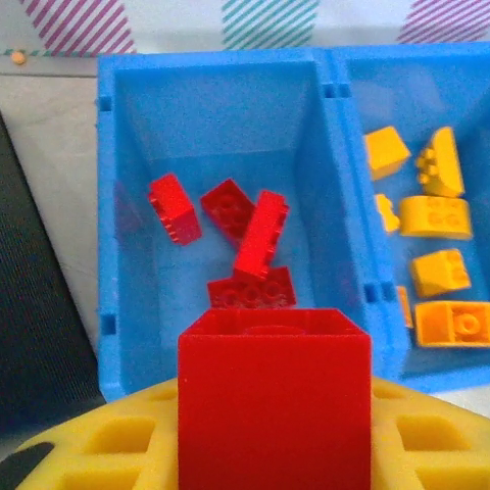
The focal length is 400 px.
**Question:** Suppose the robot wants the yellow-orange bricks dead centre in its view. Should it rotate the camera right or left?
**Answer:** right

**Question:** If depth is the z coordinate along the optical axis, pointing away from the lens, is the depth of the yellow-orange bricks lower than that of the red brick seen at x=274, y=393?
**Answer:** no

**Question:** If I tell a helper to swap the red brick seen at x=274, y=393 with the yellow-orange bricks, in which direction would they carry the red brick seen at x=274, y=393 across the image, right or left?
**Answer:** right

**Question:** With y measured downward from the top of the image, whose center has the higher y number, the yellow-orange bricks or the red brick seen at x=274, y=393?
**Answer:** the red brick

